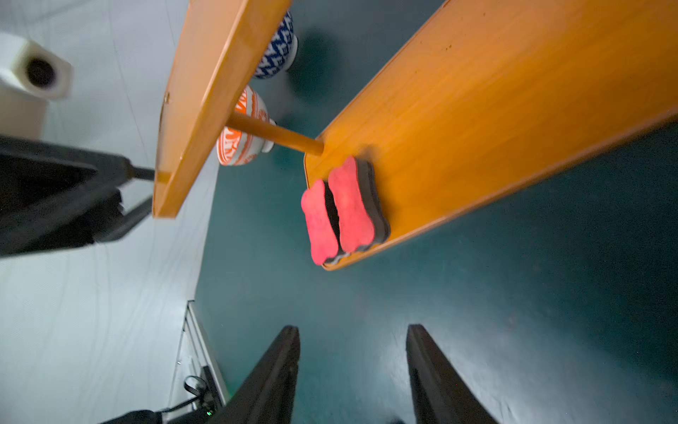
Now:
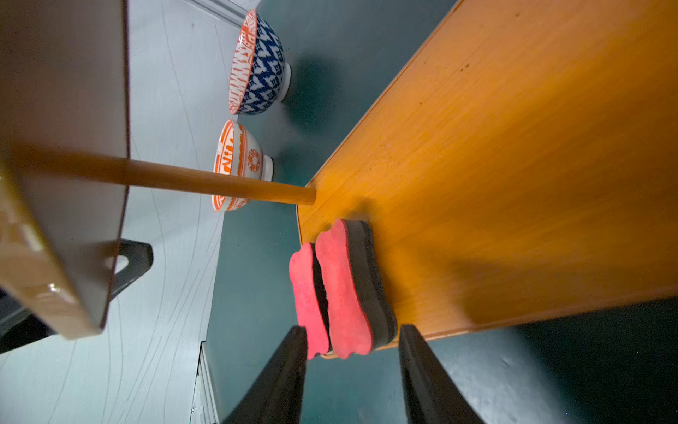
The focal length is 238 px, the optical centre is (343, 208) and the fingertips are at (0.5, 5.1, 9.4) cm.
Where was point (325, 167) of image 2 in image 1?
[335, 122]
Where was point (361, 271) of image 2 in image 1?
[366, 193]
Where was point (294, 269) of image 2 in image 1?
[306, 202]
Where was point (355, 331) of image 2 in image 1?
[362, 231]
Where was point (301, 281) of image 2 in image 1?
[313, 209]
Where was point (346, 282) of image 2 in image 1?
[355, 199]
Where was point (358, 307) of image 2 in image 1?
[365, 213]
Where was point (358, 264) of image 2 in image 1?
[364, 187]
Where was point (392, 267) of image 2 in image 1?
[388, 190]
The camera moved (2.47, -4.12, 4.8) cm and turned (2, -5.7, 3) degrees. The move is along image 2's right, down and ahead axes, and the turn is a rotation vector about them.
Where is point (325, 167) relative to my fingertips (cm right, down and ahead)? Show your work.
In image 1: (335, 122)
Lens distortion: small, but non-square pixels can throw off triangulation
Estimated depth ≈ 21.3 cm
Right of the camera ≈ -1.6 cm
Down from the camera ≈ -3.4 cm
From the fingertips = (right, down, depth) − fingertips = (-1.6, -3.4, 21.3) − (0.5, 5.1, 9.4) = (-2.1, -8.5, 11.9) cm
Between the fingers? no
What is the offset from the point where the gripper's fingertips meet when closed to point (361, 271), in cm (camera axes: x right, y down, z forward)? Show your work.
In image 1: (366, 193)
Lens distortion: small, but non-square pixels can throw off triangulation
Estimated depth ≈ 13.7 cm
Right of the camera ≈ 1.1 cm
Down from the camera ≈ 3.4 cm
From the fingertips = (right, down, depth) − fingertips = (1.1, 3.4, 13.7) − (0.5, 5.1, 9.4) = (0.6, -1.7, 4.3) cm
Between the fingers? no
